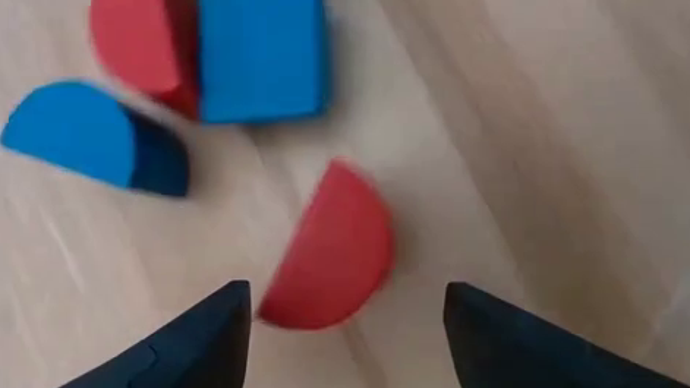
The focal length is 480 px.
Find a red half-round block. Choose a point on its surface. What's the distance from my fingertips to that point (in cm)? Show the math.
Where the fingertips would meet: pixel (349, 310), depth ≈ 11.0 cm
Red half-round block: pixel (328, 252), depth ≈ 10.5 cm
Ahead = object depth - fingertip depth = 10.5 - 11.0 = -0.5 cm
Right of the fingertips ≈ -0.5 cm
Down from the fingertips ≈ -1.4 cm
Straight-line distance = √(ahead² + right² + down²) = √((-0.5)² + (-0.5)² + (-1.4)²) = 1.6 cm
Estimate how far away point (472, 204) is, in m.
0.121
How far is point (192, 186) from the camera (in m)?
0.138
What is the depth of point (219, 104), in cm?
11.5
